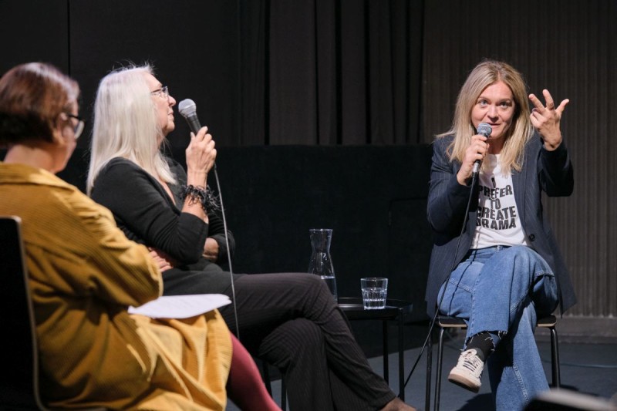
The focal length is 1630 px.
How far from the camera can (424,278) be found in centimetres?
934

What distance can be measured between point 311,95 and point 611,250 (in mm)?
2196

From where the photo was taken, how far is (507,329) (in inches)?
207

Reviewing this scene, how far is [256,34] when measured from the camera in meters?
8.89

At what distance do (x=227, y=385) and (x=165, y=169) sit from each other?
1092mm

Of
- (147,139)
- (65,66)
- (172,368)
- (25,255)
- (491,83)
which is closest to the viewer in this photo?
(25,255)

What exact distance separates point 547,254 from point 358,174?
292cm

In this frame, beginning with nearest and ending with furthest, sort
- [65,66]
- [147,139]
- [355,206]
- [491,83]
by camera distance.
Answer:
[147,139] < [491,83] < [65,66] < [355,206]

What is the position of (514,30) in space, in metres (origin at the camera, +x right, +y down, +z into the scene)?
(1.25, -1.06, 9.86)

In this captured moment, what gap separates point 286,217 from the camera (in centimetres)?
813

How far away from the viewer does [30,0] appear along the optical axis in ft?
22.8

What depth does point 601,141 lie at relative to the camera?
9742 mm

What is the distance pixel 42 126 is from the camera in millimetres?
3298

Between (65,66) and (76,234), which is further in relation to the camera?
(65,66)

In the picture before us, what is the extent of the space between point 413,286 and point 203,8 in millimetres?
1977

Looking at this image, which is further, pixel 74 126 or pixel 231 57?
pixel 231 57

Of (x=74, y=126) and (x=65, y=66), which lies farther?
(x=65, y=66)

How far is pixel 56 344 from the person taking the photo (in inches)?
127

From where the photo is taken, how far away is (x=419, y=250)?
30.4 ft

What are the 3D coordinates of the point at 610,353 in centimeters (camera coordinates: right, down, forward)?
(165, 81, 894)

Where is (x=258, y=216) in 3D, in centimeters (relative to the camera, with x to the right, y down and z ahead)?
(-24, 5, 797)

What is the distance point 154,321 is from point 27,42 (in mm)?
3201

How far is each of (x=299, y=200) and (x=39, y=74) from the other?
489cm
